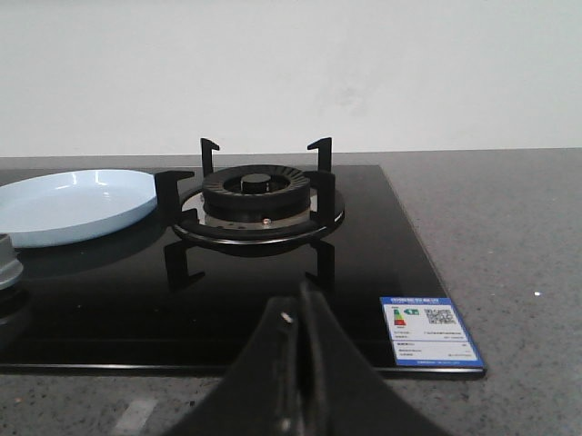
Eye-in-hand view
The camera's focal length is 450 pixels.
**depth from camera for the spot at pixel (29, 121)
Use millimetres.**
It's 728 millimetres away.

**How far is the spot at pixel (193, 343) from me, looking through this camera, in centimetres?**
About 26.5 centimetres.

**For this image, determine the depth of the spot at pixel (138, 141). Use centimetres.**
73.4 centimetres or so.

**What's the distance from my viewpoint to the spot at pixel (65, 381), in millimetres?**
It's about 244 millimetres away.

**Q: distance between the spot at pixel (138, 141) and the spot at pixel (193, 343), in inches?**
Around 21.2 inches.

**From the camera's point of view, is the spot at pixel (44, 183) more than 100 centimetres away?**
No.

